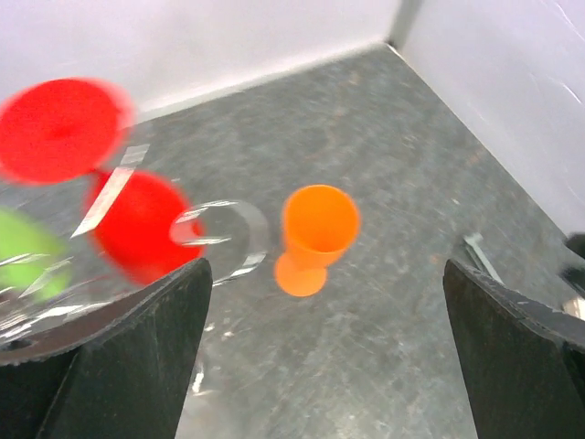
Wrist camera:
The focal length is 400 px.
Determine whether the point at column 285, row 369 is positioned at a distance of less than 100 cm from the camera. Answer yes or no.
Yes
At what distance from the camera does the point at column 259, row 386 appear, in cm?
About 49.5 cm
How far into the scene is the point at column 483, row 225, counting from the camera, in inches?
About 25.6 in
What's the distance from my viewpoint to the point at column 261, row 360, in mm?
About 510 mm
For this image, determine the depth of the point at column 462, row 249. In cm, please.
About 62.1 cm
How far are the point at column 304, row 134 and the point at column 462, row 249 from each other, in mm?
About 332 mm
